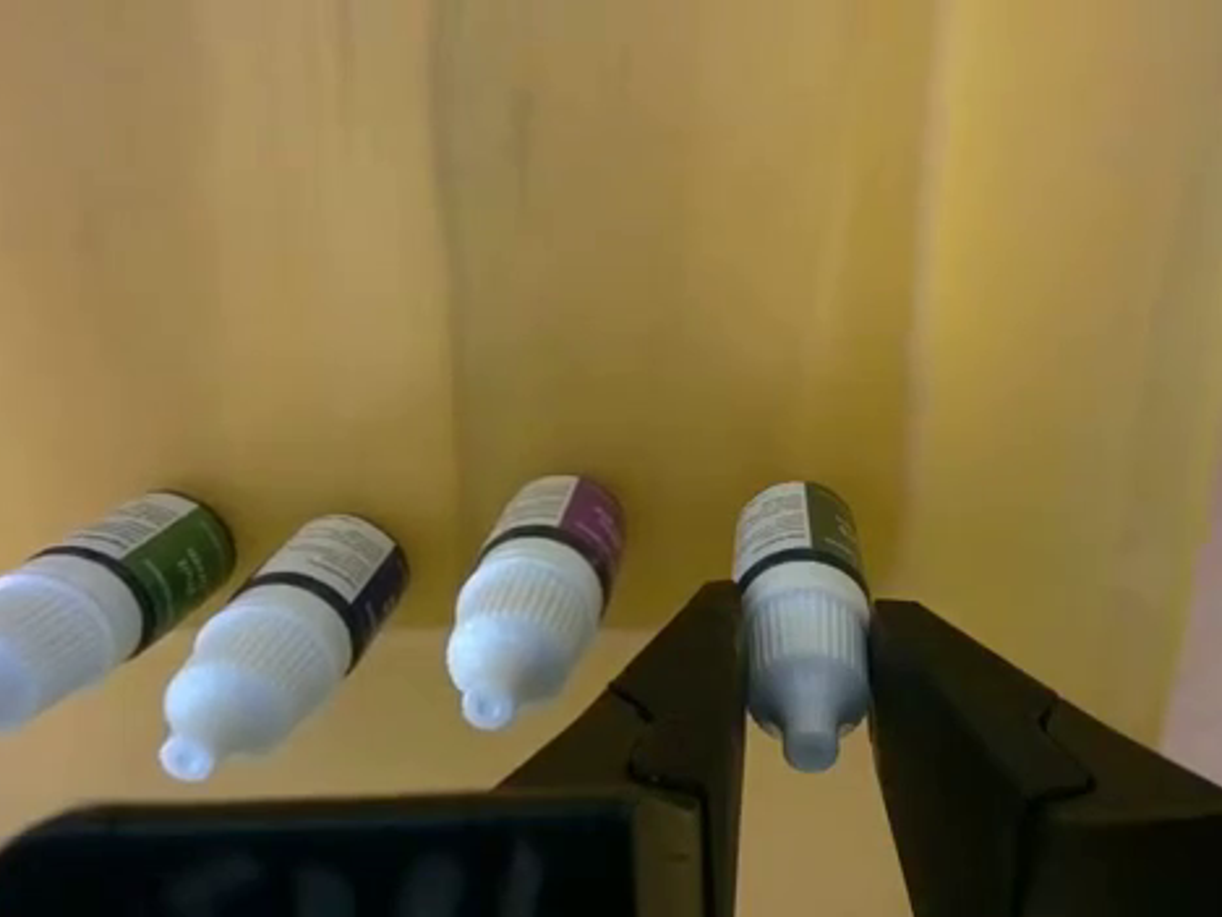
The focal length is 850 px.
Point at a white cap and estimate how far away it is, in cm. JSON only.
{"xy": [265, 670], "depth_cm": 10.2}
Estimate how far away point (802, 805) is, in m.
0.158
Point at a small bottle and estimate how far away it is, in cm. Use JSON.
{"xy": [66, 615], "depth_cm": 10.0}
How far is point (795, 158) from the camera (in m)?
0.121
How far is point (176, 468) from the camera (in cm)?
13.3
